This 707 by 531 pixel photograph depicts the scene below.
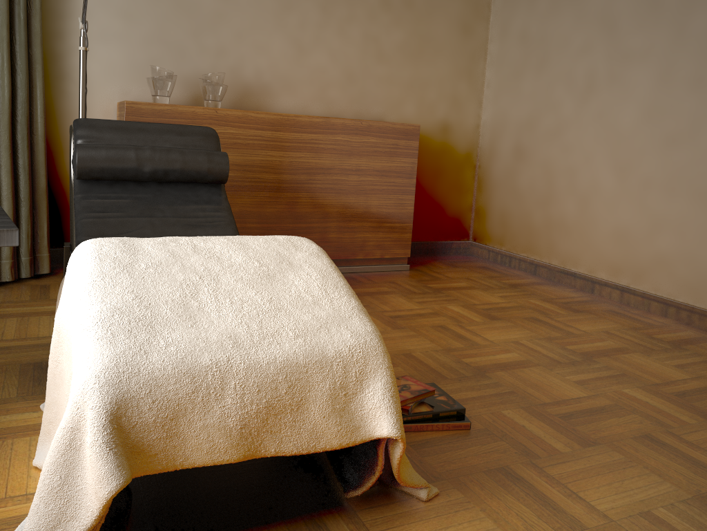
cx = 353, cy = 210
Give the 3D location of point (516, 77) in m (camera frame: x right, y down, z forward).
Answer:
(1.09, -0.89, 4.07)

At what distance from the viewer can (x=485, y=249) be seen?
14.3 ft

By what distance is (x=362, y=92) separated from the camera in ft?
13.0

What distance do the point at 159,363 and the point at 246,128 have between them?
2235mm

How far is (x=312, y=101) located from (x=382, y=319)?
1.65m

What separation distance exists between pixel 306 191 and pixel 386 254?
65 centimetres

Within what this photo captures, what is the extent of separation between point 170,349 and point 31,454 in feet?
2.01

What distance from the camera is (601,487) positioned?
1.46m

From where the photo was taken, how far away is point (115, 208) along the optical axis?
2207mm

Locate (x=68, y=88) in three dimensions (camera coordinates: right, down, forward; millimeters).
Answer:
(-1504, -640, 3212)

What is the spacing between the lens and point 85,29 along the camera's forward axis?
8.44ft

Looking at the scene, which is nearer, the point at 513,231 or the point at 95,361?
the point at 95,361

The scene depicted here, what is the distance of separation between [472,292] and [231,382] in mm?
2355

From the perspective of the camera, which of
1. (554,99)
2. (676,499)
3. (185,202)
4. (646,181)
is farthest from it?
(554,99)

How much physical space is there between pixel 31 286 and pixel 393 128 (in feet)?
6.81

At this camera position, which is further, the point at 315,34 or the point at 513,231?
the point at 513,231

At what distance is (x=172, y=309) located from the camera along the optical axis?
1.23 metres

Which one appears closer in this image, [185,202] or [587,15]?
[185,202]

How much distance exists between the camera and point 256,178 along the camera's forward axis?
3269 millimetres

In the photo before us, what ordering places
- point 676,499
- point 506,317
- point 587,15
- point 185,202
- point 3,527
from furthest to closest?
point 587,15
point 506,317
point 185,202
point 676,499
point 3,527

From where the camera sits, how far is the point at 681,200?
3002mm

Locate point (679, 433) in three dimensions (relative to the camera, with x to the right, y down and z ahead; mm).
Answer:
(948, 648, 1776)

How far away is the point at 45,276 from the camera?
10.1 ft
